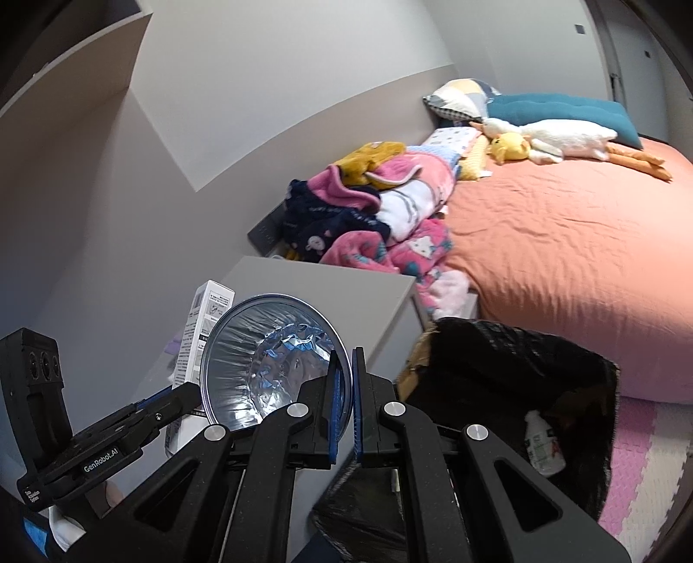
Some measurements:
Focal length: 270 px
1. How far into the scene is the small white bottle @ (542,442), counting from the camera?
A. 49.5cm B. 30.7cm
B
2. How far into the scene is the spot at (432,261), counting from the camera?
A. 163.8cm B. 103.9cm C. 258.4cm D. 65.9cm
D
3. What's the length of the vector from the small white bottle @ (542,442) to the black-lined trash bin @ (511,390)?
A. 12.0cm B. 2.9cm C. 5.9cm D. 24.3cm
A
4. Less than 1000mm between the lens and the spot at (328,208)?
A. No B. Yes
B
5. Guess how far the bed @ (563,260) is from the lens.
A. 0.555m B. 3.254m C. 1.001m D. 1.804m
A
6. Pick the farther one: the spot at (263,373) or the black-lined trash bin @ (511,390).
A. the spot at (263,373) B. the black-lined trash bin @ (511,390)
B
